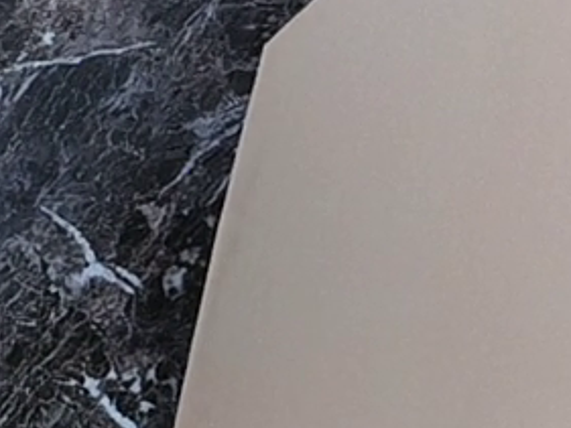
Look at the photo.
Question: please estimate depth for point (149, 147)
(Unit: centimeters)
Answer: 36.0 centimeters from the camera.

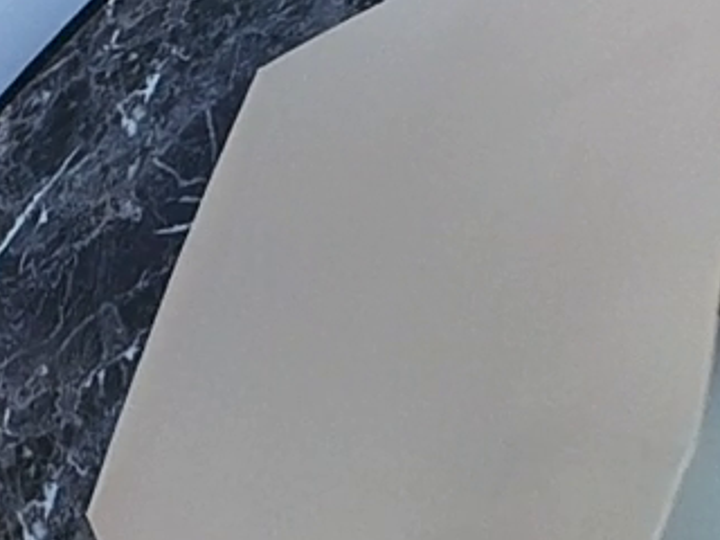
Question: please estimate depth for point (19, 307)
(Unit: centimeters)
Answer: 43.5 centimeters from the camera.

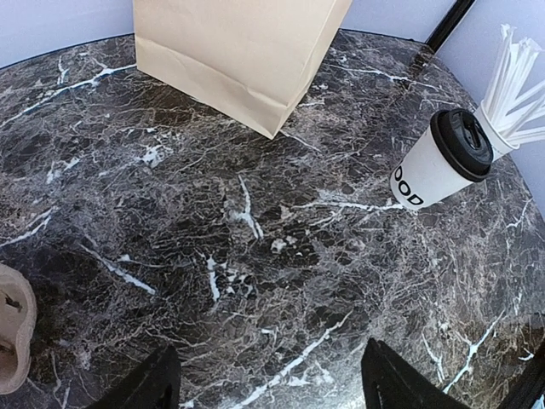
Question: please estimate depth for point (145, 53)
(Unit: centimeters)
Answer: 30.5 centimeters from the camera.

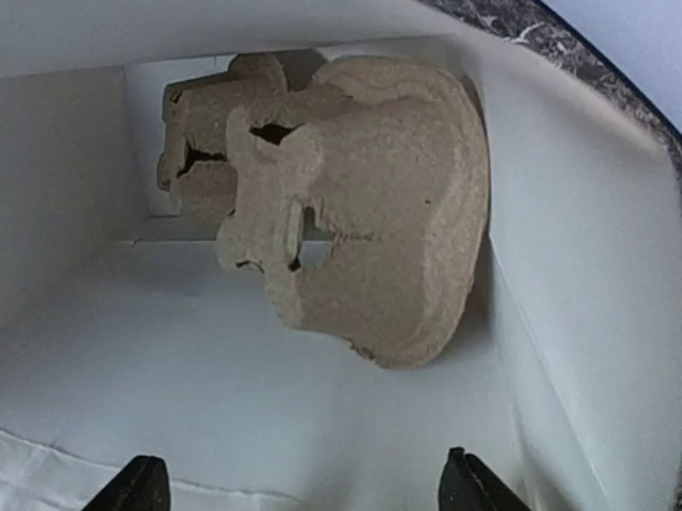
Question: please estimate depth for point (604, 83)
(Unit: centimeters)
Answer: 42.3 centimeters from the camera.

